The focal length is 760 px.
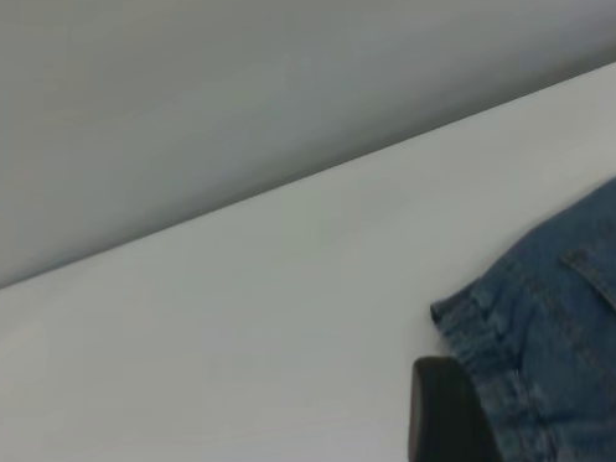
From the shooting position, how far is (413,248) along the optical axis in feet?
1.62

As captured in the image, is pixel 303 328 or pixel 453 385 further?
pixel 303 328

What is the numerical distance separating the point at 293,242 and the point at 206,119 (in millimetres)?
103

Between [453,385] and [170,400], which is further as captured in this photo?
[170,400]

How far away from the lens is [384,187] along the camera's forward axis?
530 mm

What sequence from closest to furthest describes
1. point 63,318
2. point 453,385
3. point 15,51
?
point 453,385
point 15,51
point 63,318

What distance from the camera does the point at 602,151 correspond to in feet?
1.60

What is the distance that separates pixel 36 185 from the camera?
52.4 centimetres

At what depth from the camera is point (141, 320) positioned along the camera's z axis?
21.29 inches

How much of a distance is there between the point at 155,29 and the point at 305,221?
17.3 centimetres

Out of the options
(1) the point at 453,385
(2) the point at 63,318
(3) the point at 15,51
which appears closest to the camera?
(1) the point at 453,385

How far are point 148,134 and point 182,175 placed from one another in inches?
2.55

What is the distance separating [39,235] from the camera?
1.911 feet

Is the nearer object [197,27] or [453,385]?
[453,385]

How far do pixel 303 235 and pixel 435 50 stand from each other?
0.16 metres

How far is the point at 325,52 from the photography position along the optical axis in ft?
1.60

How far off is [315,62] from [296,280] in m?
0.14

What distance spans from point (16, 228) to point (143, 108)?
15.8 centimetres

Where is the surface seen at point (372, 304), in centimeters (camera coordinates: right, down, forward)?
(4.1, 4.6, 47.9)

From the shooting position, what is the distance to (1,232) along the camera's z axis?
1.849 ft

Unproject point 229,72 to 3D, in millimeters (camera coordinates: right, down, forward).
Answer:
(-49, -100, 478)

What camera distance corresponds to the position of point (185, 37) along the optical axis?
0.44 meters

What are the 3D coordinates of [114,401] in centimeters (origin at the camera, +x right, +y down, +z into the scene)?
(-13.1, 11.6, 51.2)
